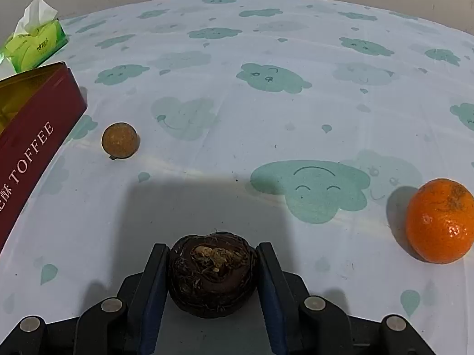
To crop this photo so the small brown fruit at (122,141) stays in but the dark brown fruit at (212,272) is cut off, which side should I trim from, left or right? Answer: right
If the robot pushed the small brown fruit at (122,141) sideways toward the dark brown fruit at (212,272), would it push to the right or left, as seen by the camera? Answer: right
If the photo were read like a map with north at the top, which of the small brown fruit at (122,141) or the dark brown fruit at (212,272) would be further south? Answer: the dark brown fruit
